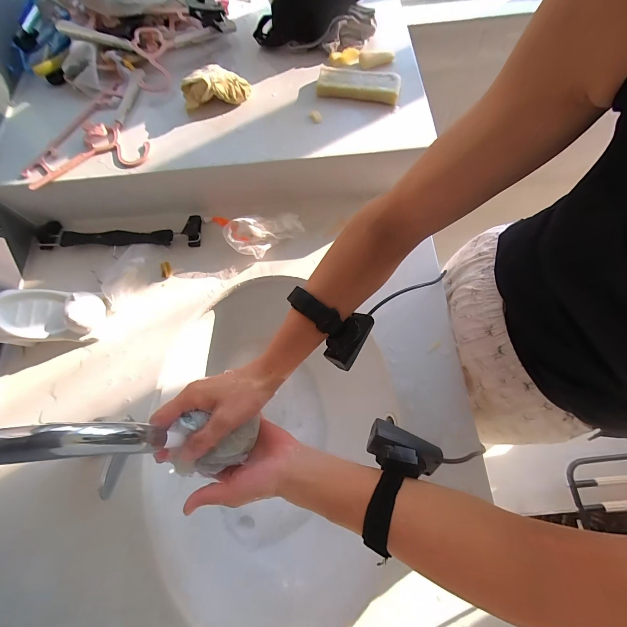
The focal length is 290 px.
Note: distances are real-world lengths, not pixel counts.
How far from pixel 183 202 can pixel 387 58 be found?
42.1 centimetres

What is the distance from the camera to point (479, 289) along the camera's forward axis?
391 mm

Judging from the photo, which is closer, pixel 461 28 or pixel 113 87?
pixel 113 87

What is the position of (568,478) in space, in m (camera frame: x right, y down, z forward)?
(0.901, 0.582, 1.042)

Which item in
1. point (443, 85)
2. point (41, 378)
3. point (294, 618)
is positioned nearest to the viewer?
point (294, 618)

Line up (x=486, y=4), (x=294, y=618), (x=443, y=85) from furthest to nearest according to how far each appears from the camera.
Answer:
(x=443, y=85)
(x=486, y=4)
(x=294, y=618)

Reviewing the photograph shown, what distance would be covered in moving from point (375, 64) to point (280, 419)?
62.9 centimetres

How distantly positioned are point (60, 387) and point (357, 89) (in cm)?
64.6

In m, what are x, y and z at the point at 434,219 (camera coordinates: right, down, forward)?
(0.112, -0.087, 0.274)

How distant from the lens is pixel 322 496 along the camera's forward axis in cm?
28.3

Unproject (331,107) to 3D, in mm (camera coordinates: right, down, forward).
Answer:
(29, -323, 463)

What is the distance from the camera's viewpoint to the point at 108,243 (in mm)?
506

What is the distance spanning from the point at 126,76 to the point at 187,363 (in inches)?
20.18

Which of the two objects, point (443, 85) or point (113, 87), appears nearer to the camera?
point (113, 87)

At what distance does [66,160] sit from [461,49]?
1205 millimetres

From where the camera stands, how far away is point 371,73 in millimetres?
476

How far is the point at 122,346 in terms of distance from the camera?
1.507ft

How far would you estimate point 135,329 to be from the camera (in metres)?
0.46

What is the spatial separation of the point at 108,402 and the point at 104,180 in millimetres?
339

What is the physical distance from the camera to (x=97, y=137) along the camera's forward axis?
0.47m

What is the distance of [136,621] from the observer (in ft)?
1.16

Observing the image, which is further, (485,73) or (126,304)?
(485,73)

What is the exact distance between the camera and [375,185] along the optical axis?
19.37 inches
